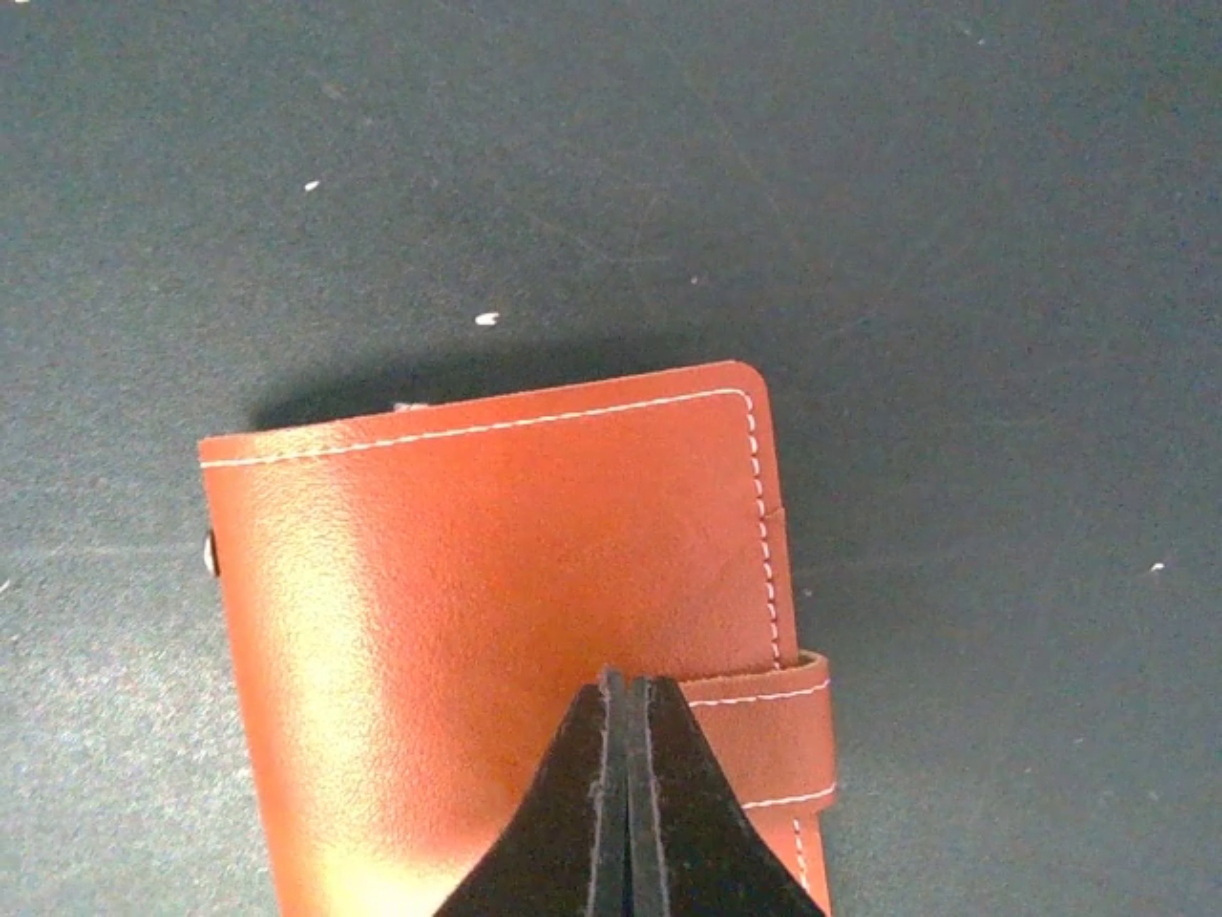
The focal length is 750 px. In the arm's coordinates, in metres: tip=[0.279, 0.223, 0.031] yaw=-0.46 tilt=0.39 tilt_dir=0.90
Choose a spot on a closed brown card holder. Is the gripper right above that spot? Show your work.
Closed brown card holder: pixel (499, 612)
Where the gripper would land: (624, 721)
Offset right in the picture ~ -0.015 m
Offset up in the picture ~ 0.014 m
Picture right, in the arm's axes = (cos(yaw), sin(yaw)) = (cos(-0.46), sin(-0.46)) = (0.896, -0.444)
Picture up, in the arm's axes = (-sin(yaw), cos(yaw)) = (0.444, 0.896)
Move = offset right * picture right + offset up * picture up = -0.015 * (0.896, -0.444) + 0.014 * (0.444, 0.896) = (-0.007, 0.019) m
Target = tip + move = (0.279, 0.223) + (-0.007, 0.019) = (0.272, 0.242) m
Distance to move = sqrt((-0.007)**2 + 0.019**2) = 0.02025 m
Lined up (within 0.02 m)? 0.02025 >= 0.02, so no
